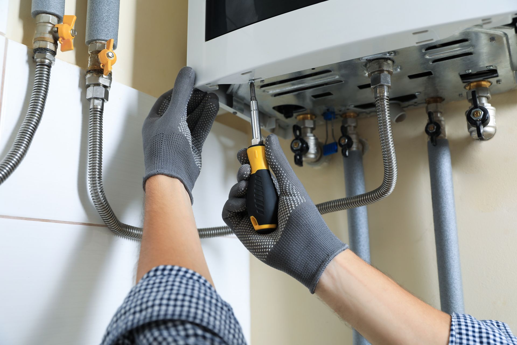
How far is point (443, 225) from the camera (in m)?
0.690
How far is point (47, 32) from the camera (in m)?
0.569
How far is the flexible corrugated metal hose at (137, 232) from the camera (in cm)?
60.5
